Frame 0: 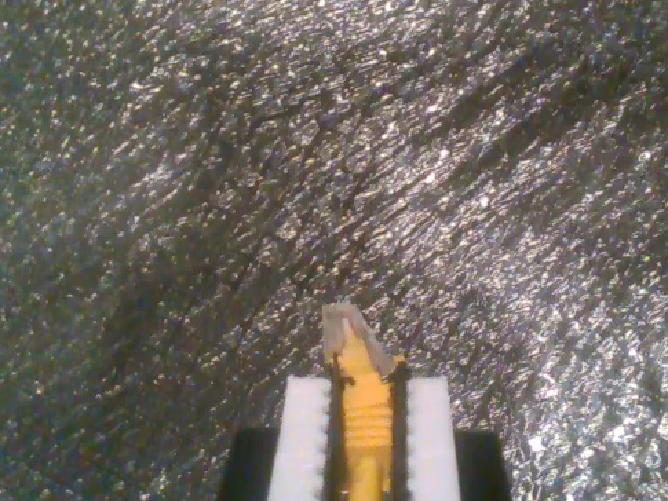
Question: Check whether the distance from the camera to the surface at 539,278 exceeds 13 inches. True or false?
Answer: False.

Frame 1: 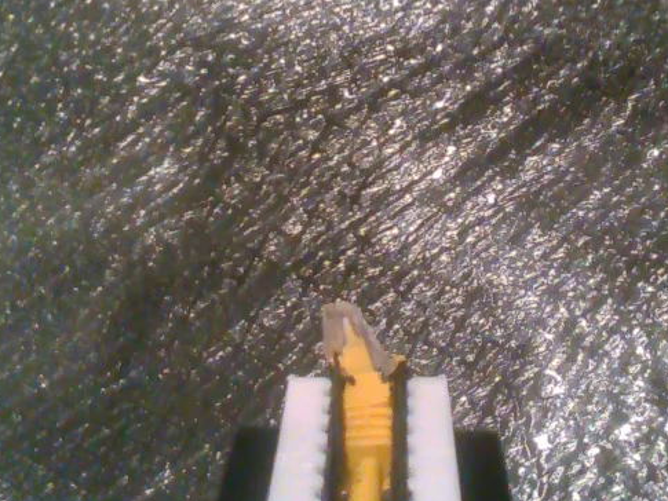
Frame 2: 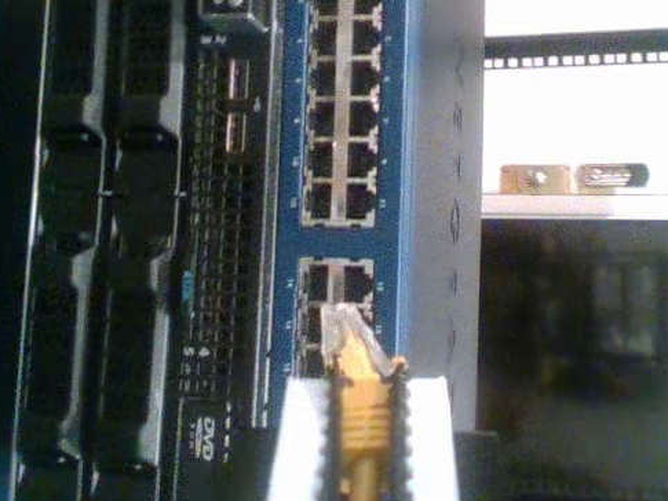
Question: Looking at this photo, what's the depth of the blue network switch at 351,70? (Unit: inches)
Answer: Approx. 10.8 inches.

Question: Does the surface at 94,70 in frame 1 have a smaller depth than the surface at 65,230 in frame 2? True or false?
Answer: True.

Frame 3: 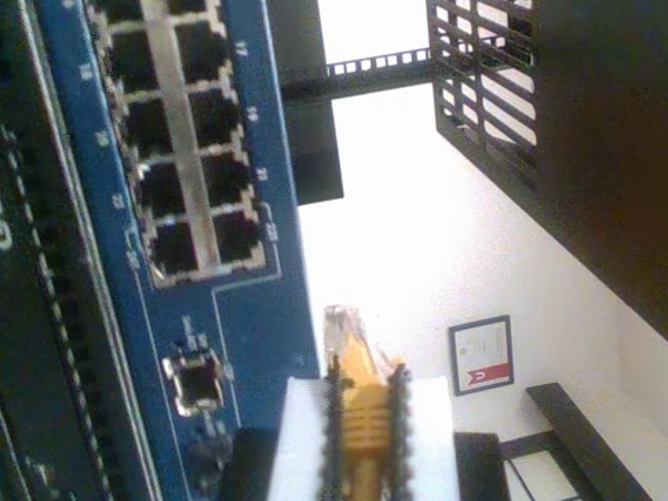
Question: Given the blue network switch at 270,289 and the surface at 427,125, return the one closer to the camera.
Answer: The blue network switch at 270,289.

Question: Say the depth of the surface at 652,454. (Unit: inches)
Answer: Approx. 119.0 inches.

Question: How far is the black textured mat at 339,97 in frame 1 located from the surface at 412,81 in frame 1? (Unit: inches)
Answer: Approx. 0.9 inches.

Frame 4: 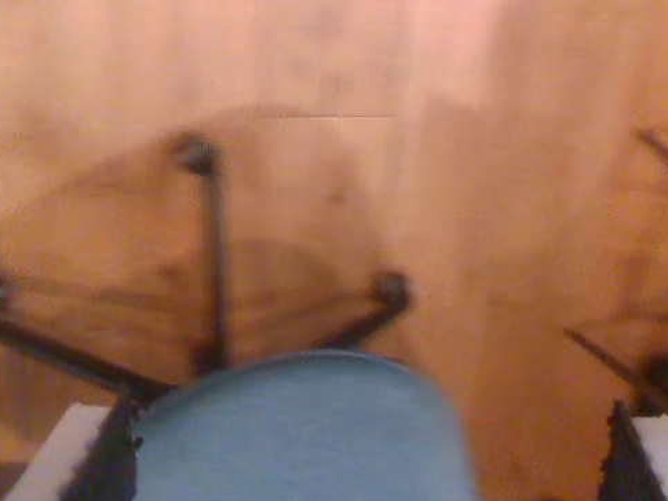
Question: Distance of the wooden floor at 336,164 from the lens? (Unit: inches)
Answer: Approx. 19.4 inches.

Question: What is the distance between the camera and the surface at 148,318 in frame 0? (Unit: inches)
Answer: Approx. 9.9 inches.

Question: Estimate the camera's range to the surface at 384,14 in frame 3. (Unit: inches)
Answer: Approx. 91.1 inches.

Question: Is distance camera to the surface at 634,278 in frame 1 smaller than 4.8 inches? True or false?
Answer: False.

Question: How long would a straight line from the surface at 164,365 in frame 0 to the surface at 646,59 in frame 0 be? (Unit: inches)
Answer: Approx. 6.6 inches.

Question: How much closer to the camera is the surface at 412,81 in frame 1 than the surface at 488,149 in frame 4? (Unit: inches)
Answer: 10.3 inches.

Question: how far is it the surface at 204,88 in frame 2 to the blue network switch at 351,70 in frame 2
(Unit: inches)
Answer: Approx. 1.9 inches.

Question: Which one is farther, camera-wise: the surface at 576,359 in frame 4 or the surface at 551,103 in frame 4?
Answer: The surface at 576,359 in frame 4.

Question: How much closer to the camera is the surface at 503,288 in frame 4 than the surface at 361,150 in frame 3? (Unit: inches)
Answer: 90.0 inches.

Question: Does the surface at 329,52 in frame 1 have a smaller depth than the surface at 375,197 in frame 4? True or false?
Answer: True.

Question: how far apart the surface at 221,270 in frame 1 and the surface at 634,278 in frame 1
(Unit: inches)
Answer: Approx. 4.8 inches.

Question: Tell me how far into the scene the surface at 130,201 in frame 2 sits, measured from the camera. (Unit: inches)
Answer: Approx. 10.9 inches.

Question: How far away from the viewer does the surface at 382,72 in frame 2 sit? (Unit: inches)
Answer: Approx. 10.7 inches.

